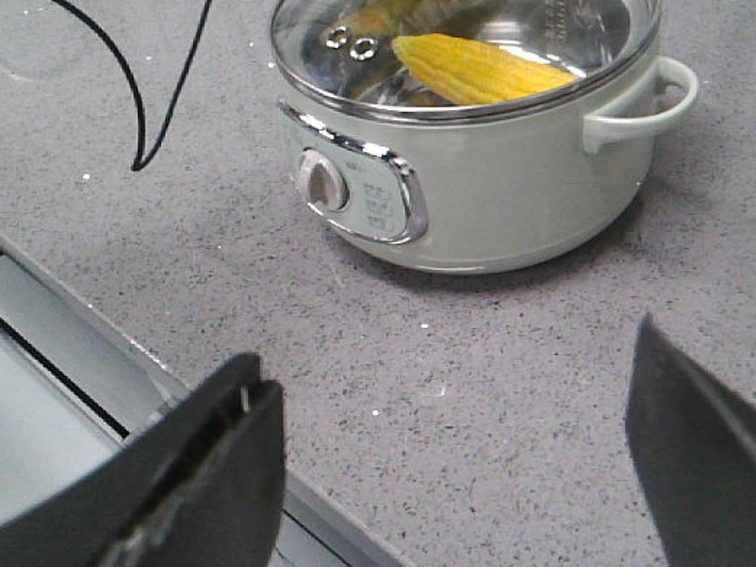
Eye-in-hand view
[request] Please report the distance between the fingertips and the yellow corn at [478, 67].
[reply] around 378 mm
